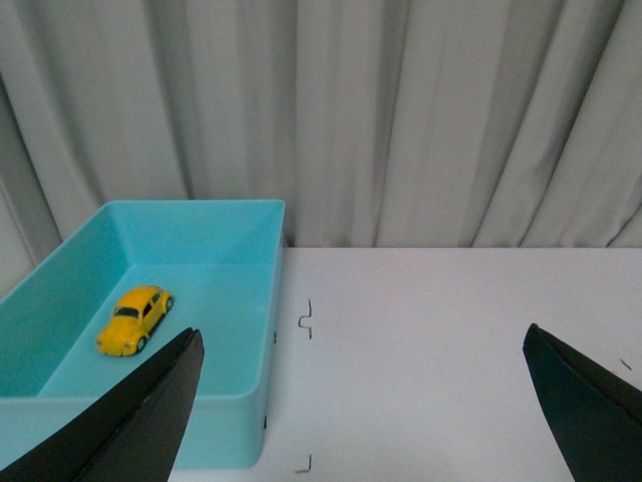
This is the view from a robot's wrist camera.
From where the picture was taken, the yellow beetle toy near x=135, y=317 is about 17.0 in away.
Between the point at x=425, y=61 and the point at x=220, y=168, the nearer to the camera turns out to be the point at x=425, y=61.
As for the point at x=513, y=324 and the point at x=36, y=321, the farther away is the point at x=513, y=324.
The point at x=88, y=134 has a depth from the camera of 20.2 in.
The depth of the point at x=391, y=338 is 18.4 in.
